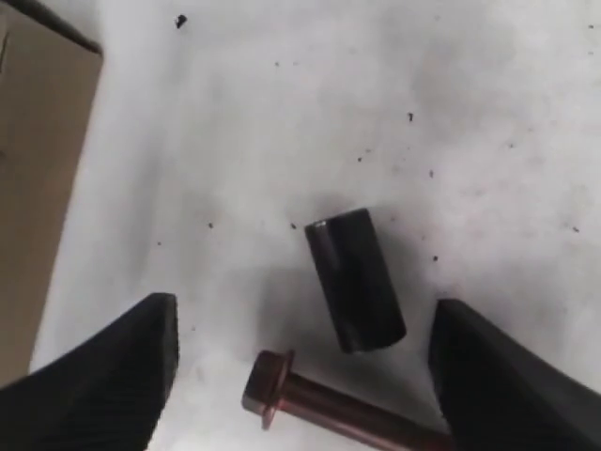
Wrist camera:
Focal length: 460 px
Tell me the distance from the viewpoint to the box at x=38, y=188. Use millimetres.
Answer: The depth is 131 mm.
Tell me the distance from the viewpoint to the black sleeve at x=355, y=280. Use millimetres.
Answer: The depth is 118 mm.
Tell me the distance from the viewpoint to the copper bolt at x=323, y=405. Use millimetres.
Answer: The depth is 122 mm.
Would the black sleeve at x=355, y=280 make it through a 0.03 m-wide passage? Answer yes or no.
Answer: yes
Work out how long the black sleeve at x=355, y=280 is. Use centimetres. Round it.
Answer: Looks like 4 cm.
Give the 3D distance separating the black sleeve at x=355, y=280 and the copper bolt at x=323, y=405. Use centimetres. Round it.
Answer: That's roughly 3 cm.
